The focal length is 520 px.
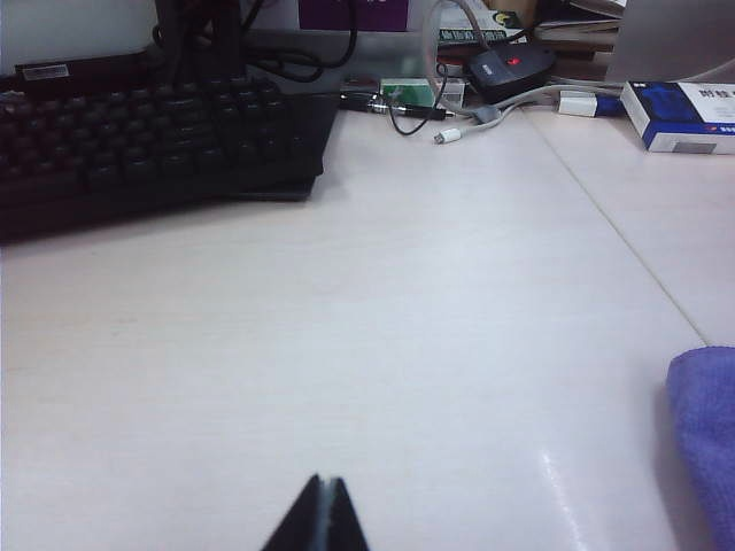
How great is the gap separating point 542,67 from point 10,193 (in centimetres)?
51.5

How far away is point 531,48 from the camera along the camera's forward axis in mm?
595

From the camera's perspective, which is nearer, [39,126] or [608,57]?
[39,126]

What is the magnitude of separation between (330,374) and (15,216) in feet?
0.767

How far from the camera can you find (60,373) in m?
0.268

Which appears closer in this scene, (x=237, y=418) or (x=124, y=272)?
(x=237, y=418)

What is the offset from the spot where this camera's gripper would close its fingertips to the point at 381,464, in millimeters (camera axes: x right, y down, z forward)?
(11, 46, 138)

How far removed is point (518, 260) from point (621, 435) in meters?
0.142

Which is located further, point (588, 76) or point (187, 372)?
point (588, 76)

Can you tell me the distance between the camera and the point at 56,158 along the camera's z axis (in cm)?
36.3

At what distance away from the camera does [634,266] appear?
0.357m

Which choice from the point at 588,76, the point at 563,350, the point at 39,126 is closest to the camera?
the point at 563,350

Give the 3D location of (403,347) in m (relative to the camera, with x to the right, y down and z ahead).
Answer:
(0.015, 0.039, 0.290)

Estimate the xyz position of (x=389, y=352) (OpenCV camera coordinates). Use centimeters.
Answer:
(0.7, 4.2, 28.7)

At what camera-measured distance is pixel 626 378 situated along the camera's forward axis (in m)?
0.277

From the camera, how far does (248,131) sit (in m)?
0.408

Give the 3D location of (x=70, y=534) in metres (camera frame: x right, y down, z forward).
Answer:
(-0.120, 0.101, 0.205)

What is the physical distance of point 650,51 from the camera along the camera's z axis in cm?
58.1

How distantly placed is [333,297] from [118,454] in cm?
14.1

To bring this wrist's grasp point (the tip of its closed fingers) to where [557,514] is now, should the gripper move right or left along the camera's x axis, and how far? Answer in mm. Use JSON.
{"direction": "right", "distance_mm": 84}

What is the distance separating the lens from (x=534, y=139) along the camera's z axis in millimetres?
525

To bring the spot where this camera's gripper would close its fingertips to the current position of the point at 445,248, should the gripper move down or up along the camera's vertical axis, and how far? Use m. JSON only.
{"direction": "up", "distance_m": 0.058}

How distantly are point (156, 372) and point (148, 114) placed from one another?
234 millimetres

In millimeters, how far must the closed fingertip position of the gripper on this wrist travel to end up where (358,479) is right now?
141

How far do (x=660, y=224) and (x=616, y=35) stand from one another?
338 millimetres

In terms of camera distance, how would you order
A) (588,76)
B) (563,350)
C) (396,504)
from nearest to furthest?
(396,504)
(563,350)
(588,76)

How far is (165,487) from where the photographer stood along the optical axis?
0.222 m
